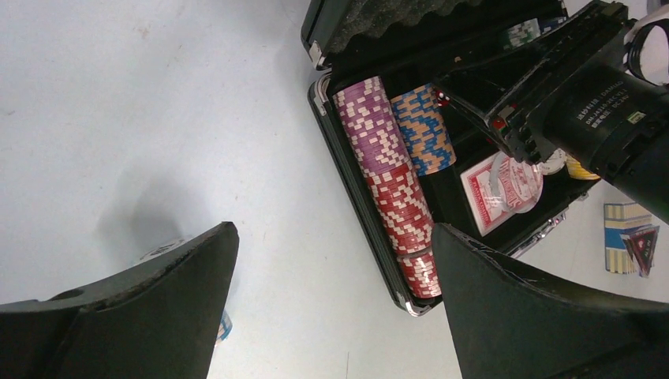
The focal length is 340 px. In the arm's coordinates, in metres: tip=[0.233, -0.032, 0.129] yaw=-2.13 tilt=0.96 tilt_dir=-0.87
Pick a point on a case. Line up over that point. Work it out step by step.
Case: pixel (405, 39)
Spot straight below the gripper: (270, 215)
Error right in the picture ≈ 0.096 m
Error up in the picture ≈ 0.135 m
Picture right, in the arm's axes = (cos(yaw), sin(yaw)) = (cos(-2.13), sin(-2.13)) = (-0.531, -0.848)
Picture up, in the arm's axes = (-sin(yaw), cos(yaw)) = (0.848, -0.531)
Move = error right * picture right + error up * picture up = 0.096 * (-0.531, -0.848) + 0.135 * (0.848, -0.531) = (0.064, -0.153) m
New position = tip + move = (0.233, -0.032) + (0.064, -0.153) = (0.297, -0.185) m
Length of the move = sqrt(0.064^2 + (-0.153)^2) = 0.166 m
Lined up to begin with (within 0.02 m)? 0.166 >= 0.02, so no
